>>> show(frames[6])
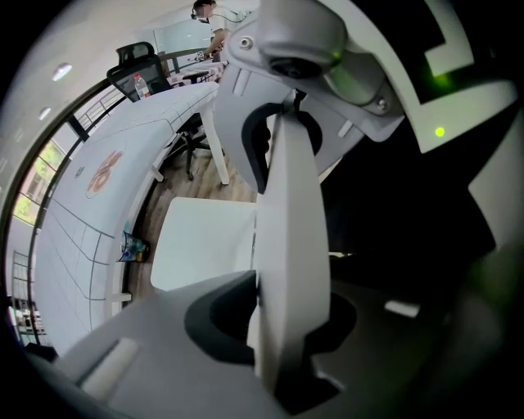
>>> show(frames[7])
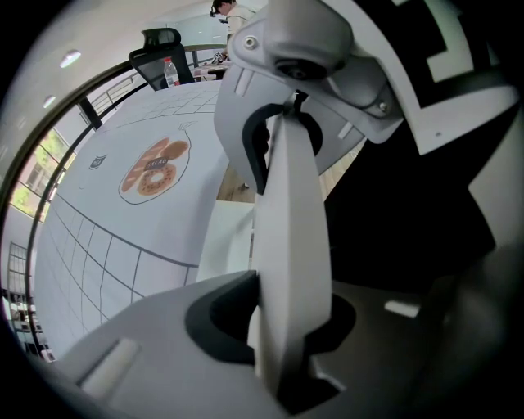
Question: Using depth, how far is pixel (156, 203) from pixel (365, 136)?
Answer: Roughly 22.1 centimetres

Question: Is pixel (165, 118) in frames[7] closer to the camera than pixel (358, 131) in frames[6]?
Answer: Nope

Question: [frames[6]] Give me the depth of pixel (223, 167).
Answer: Roughly 84.7 centimetres

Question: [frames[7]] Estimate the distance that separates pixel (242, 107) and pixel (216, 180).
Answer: Roughly 10.7 centimetres

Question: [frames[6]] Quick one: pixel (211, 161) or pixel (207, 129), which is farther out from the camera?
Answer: Pixel (211, 161)

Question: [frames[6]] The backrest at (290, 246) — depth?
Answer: Roughly 5.6 centimetres

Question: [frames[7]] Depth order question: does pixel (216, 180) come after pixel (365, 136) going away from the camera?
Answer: Yep

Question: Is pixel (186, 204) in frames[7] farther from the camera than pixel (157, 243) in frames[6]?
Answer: Nope

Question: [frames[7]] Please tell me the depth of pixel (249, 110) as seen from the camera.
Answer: Roughly 6.1 centimetres

